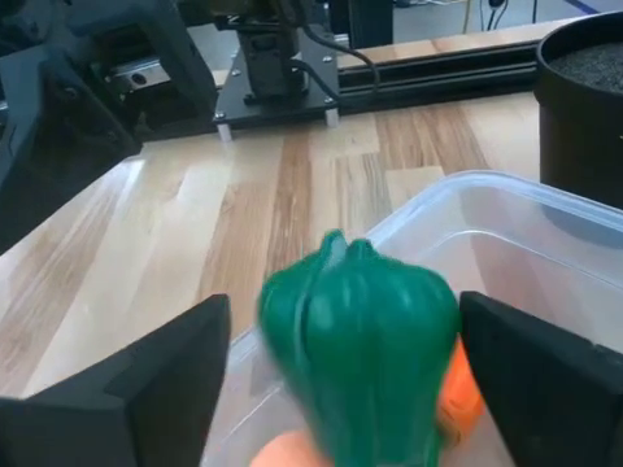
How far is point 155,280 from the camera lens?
28.3 cm

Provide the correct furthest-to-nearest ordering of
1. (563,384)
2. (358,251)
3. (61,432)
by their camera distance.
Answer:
(358,251) > (563,384) > (61,432)

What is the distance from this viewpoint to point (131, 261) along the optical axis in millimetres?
301

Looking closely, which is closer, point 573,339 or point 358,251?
point 573,339

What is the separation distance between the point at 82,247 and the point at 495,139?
339 mm

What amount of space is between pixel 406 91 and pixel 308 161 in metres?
0.124

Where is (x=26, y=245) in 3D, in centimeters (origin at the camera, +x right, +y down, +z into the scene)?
(-23.0, 1.0, 33.6)

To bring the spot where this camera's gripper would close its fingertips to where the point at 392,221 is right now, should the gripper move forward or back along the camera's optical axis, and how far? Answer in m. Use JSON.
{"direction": "forward", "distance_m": 0.055}

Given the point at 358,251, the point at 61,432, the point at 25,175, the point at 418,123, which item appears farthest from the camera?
the point at 418,123

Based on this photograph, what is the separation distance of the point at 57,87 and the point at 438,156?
26.9cm

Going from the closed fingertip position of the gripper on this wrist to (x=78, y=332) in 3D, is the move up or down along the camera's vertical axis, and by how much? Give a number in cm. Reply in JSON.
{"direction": "down", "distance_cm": 4.3}

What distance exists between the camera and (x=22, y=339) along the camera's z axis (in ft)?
0.856

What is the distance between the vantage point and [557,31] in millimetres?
246

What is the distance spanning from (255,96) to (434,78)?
17.4 cm

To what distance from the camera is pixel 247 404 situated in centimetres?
13.1

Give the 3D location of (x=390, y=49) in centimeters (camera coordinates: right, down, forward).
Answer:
(9.8, -23.0, 53.2)

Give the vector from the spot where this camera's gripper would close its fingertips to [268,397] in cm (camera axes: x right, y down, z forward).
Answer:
(-2.3, 3.4, 2.6)

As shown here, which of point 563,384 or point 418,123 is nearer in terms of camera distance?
point 563,384

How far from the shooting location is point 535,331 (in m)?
0.080

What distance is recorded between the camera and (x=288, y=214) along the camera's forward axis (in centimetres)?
31.4

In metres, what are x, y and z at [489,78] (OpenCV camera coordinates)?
(0.165, -0.143, 0.393)

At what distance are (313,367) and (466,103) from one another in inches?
14.72

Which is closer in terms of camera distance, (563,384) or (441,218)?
(563,384)

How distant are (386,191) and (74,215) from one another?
0.261 meters

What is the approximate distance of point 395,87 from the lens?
1.338ft

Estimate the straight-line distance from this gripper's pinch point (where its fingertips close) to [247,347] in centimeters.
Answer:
3.9

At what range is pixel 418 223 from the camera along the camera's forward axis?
16.7cm
